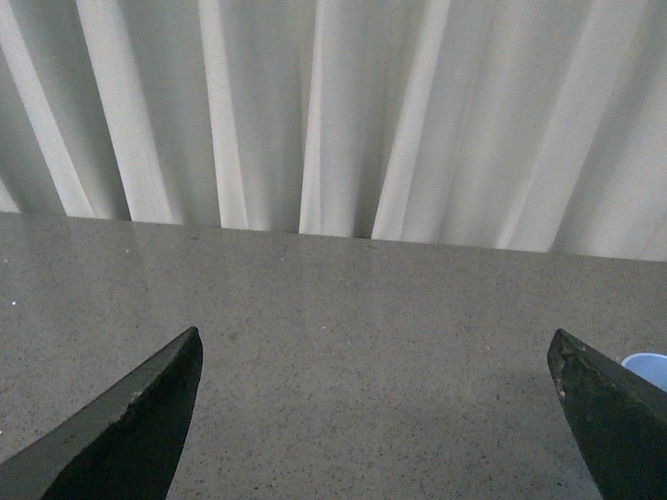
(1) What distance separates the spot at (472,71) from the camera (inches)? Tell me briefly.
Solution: The spot at (472,71) sits 20.7 inches from the camera.
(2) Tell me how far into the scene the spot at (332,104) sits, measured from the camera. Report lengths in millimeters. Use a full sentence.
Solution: Along the camera's viewing axis, the spot at (332,104) is 550 millimeters out.
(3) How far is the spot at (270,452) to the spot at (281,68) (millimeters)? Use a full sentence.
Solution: The distance separating the spot at (270,452) and the spot at (281,68) is roughly 475 millimeters.
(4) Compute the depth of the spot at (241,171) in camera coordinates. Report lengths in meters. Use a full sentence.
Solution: The spot at (241,171) appears at a camera distance of 0.619 meters.
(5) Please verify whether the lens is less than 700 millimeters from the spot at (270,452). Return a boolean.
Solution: True
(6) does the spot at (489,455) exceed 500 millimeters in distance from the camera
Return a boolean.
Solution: False
